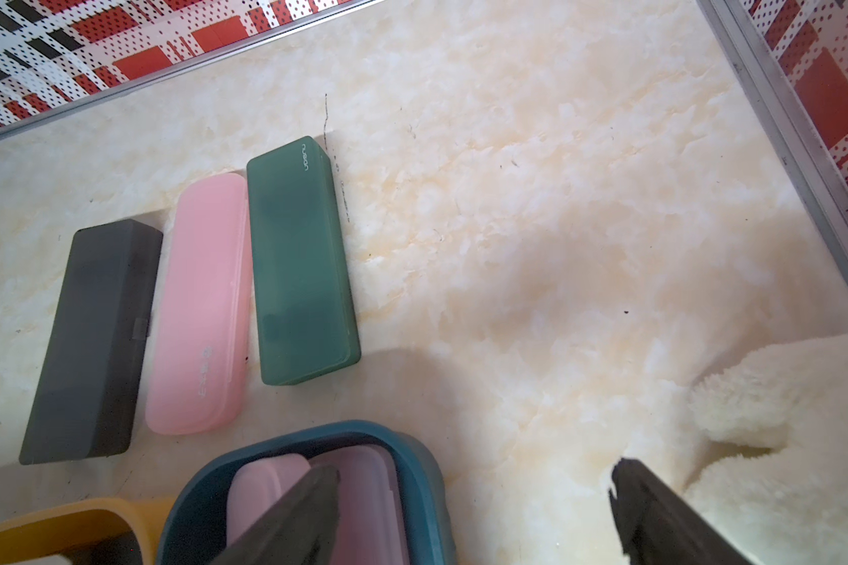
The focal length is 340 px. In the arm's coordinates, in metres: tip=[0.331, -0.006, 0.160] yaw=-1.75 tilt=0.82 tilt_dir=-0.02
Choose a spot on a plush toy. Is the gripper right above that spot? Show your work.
Plush toy: at (822, 446)
Spot straight below the gripper: (515, 456)
Error right in the picture ≈ 0.133 m
Error up in the picture ≈ 0.010 m
Picture right, in the arm's axes = (cos(yaw), sin(yaw)) = (cos(-1.75), sin(-1.75)) = (-0.178, -0.984)
Picture up, in the arm's axes = (-sin(yaw), cos(yaw)) = (0.984, -0.178)
Move = error right * picture right + error up * picture up = 0.133 * (-0.178, -0.984) + 0.010 * (0.984, -0.178) = (-0.014, -0.133) m
New position = tip + move = (0.331, -0.006) + (-0.014, -0.133) = (0.317, -0.139) m
Length of the move = sqrt((-0.014)^2 + (-0.133)^2) = 0.134 m
Lined up (within 0.02 m)? 0.134 >= 0.02, so no
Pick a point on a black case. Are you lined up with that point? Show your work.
Black case: at (92, 341)
Spot straight below the gripper: (515, 456)
Error right in the picture ≈ -0.367 m
Error up in the picture ≈ 0.082 m
Picture right, in the arm's axes = (cos(yaw), sin(yaw)) = (cos(-1.75), sin(-1.75)) = (-0.178, -0.984)
Picture up, in the arm's axes = (-sin(yaw), cos(yaw)) = (0.984, -0.178)
Move = error right * picture right + error up * picture up = -0.367 * (-0.178, -0.984) + 0.082 * (0.984, -0.178) = (0.146, 0.347) m
New position = tip + move = (0.331, -0.006) + (0.146, 0.347) = (0.477, 0.341) m
Length of the move = sqrt(0.146^2 + 0.347^2) = 0.376 m
Lined up (within 0.02 m)? 0.376 >= 0.02, so no
